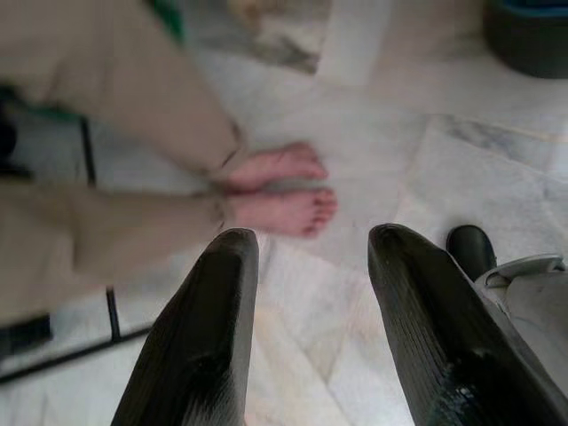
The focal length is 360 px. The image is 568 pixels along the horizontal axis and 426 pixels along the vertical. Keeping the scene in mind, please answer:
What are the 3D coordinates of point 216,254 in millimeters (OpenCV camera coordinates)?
(-15, 9, 78)

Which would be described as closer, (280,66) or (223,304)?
(223,304)

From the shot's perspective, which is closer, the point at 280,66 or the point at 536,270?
the point at 536,270

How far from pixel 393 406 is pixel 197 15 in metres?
0.91

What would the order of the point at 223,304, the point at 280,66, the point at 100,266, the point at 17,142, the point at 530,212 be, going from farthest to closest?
1. the point at 17,142
2. the point at 280,66
3. the point at 530,212
4. the point at 100,266
5. the point at 223,304

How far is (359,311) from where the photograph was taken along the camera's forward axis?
0.64 m

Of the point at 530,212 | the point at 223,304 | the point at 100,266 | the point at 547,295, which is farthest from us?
the point at 530,212

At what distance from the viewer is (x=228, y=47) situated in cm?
79.8

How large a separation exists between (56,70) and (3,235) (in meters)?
0.14

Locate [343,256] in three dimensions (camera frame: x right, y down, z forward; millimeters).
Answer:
(108, 80, 656)

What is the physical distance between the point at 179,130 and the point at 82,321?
65.2 cm

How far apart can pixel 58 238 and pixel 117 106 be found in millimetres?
134

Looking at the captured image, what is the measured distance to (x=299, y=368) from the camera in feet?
2.22

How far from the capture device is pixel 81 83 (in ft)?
0.99

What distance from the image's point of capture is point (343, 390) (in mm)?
640

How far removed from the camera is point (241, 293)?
2.72 inches

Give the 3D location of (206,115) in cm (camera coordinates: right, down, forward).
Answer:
(-9.9, -12.3, 45.2)

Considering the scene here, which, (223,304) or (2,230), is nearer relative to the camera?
(223,304)

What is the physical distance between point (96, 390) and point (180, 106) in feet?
2.46

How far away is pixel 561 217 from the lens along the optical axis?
0.55 metres

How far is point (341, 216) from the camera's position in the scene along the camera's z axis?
0.66m

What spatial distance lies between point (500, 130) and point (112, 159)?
79.2 cm

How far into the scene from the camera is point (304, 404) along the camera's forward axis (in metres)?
0.66
